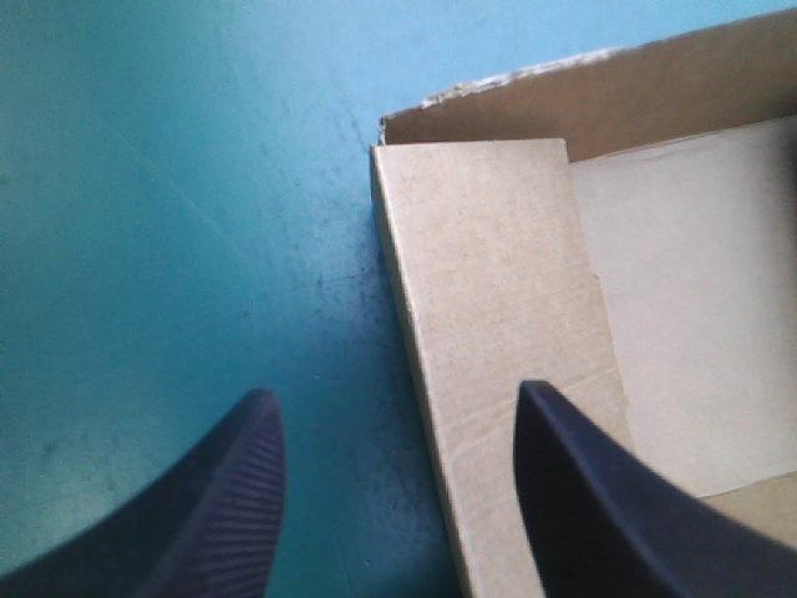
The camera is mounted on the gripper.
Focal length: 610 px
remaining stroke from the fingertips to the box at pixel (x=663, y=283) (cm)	19.0
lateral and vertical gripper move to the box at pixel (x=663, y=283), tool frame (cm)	13.7 to the right and 4.7 down
